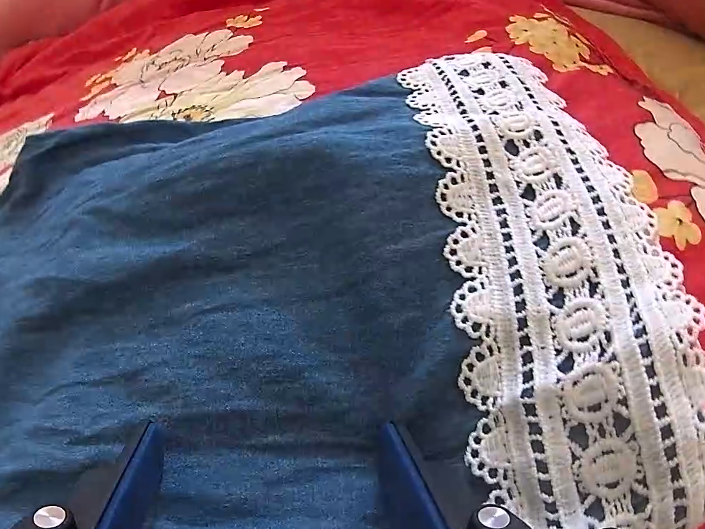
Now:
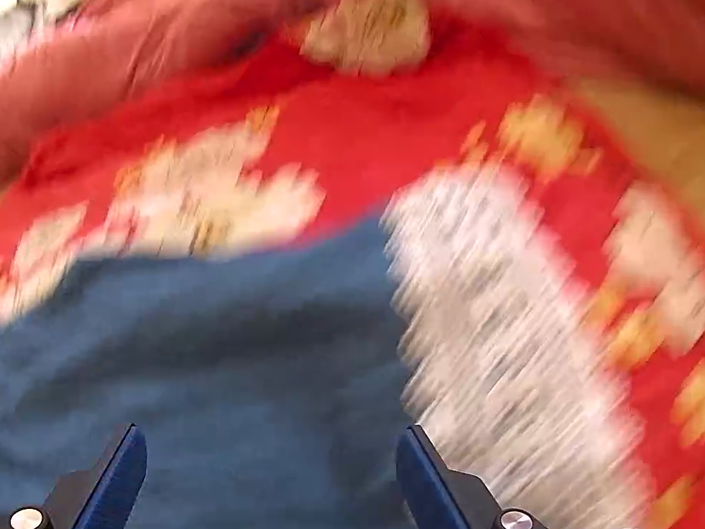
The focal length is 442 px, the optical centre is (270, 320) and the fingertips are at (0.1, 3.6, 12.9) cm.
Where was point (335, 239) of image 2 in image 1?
[338, 100]
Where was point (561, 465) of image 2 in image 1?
[622, 350]
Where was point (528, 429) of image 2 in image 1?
[581, 307]
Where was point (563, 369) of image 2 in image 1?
[611, 246]
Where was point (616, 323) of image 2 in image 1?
[656, 207]
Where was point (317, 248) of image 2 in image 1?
[317, 107]
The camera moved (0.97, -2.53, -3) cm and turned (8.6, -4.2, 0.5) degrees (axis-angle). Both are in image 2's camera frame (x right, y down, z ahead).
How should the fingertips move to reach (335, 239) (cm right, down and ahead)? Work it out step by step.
Same point in image 1: (338, 100)
Lens distortion: too large to triangulate
Estimated depth: about 22.5 cm
Right of the camera = (x - centre x) * depth / focal length = (335 - 270) * 22.5 / 442 = 3.3 cm
Down from the camera = (y - centre y) * depth / focal length = (239 - 320) * 22.5 / 442 = -4.1 cm
From the fingertips = (right, down, depth) - fingertips = (3.3, -4.1, 22.5) - (0.1, 3.6, 12.9) = (3.2, -7.7, 9.6) cm
Between the fingers? no
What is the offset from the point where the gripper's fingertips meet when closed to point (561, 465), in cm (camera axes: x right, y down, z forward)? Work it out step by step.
Same point in image 1: (622, 350)
Lens distortion: too large to triangulate
Estimated depth: about 11.0 cm
Right of the camera: about 9.0 cm
Down from the camera: about 4.5 cm
From the fingertips = (right, down, depth) - fingertips = (9.0, 4.5, 11.0) - (0.1, 3.6, 12.9) = (8.9, 0.9, -1.9) cm
Between the fingers? no
